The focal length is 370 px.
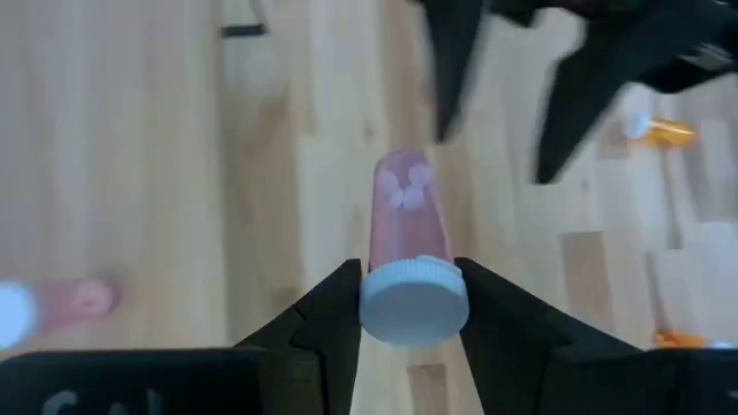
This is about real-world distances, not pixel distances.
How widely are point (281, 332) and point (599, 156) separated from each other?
42.5 centimetres

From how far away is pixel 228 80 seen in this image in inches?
14.72

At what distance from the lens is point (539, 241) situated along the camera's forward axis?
380 millimetres

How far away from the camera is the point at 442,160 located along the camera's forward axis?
1.251ft

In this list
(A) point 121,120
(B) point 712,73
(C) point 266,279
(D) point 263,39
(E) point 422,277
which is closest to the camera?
(E) point 422,277

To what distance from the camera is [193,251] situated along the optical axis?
0.699ft

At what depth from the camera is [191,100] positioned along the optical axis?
0.222 metres

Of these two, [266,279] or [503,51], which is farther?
[503,51]

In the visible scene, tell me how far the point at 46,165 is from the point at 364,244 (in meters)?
0.244

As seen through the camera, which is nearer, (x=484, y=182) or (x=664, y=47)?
(x=664, y=47)

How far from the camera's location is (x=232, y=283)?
1.160ft

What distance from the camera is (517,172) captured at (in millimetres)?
386

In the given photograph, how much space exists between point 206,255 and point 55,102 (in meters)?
0.127

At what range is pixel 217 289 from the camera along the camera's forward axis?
21.2 cm

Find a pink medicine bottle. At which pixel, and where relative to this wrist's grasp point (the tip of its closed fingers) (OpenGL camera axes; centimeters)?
(403, 213), offset (-0.2, 1.8, 0.3)

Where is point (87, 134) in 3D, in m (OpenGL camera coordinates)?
(-0.166, 0.045, -0.215)

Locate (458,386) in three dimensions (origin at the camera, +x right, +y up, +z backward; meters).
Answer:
(0.083, -0.170, -0.359)

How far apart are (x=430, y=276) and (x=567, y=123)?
9.7 centimetres
